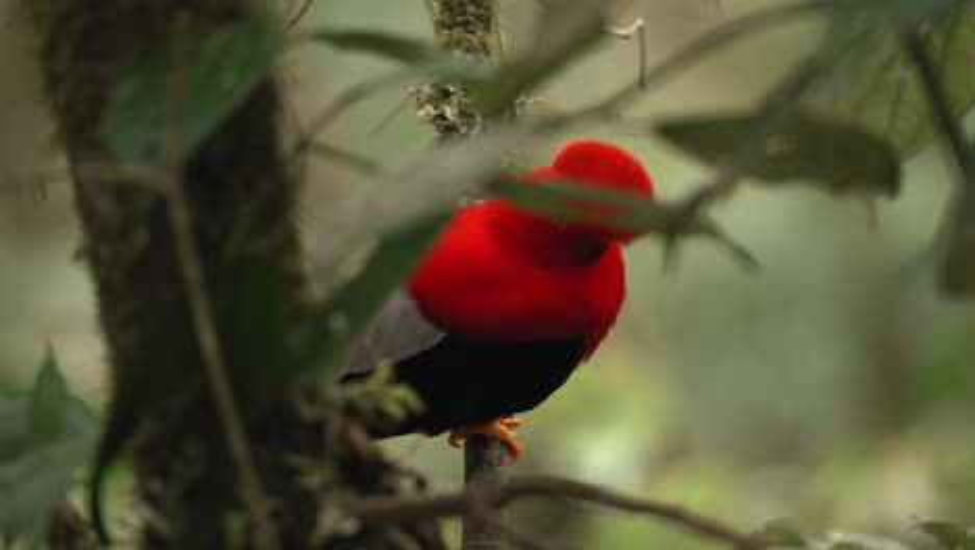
closest between the green leaf at [613, 211] and the red bird at [505, 305] ... the green leaf
real distance the red bird at [505, 305] to the green leaf at [613, 211] ... 0.57 m
further back: the spot at pixel [186, 67] or the spot at pixel [446, 390] ... the spot at pixel [446, 390]
